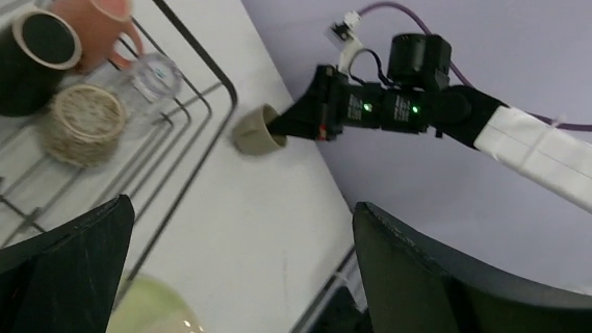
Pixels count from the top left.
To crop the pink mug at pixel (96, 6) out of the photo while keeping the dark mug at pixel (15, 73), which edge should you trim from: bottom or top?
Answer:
top
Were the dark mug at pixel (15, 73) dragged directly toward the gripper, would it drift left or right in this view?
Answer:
right
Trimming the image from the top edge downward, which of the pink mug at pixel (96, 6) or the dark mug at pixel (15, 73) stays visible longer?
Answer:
the dark mug
